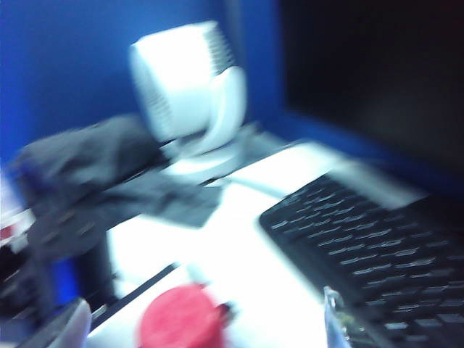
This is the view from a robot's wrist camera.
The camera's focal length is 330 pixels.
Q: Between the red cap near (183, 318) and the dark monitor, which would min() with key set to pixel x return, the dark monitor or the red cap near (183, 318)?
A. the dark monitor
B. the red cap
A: B. the red cap
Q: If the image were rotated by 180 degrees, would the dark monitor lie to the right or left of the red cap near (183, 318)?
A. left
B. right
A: A. left
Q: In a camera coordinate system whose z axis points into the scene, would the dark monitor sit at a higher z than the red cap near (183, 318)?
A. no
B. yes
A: B. yes
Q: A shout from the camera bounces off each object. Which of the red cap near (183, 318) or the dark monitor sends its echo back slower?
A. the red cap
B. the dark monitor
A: B. the dark monitor
